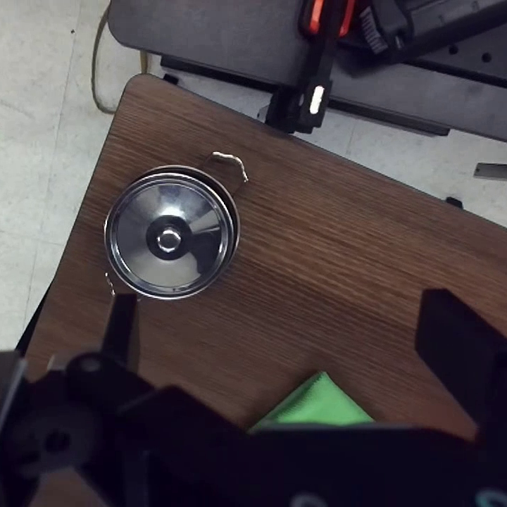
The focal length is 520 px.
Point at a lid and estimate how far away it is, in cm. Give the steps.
Location: (144, 257)
Edge pixels: (118, 197), (224, 268)
Apparent size = √((224 - 118)² + (268 - 197)²) = 128 px
Physical size ≈ 9.4 cm
Depth = focal length × physical size / apparent size = 520 × 9.4 / 128 = 38.2 cm
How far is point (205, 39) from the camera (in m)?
0.392
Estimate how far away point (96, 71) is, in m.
1.093
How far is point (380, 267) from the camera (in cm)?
42.4
